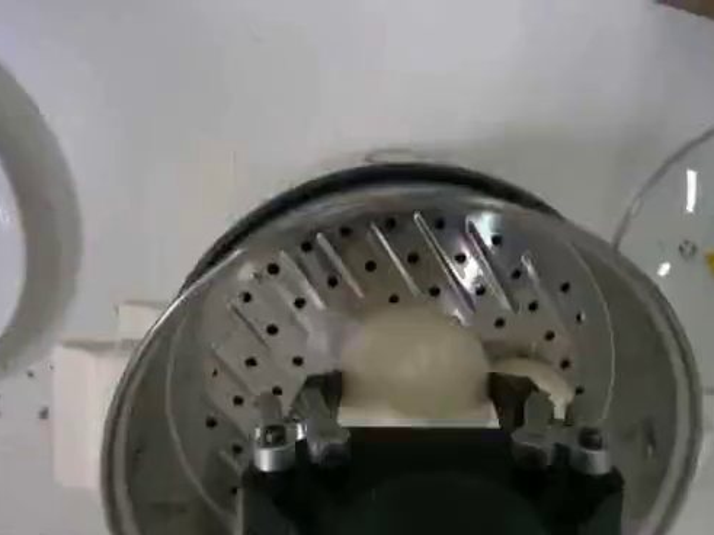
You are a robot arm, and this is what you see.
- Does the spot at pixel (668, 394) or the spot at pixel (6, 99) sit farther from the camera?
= spot at pixel (6, 99)
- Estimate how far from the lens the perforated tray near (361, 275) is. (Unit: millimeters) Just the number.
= 280
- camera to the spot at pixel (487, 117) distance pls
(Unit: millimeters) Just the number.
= 406
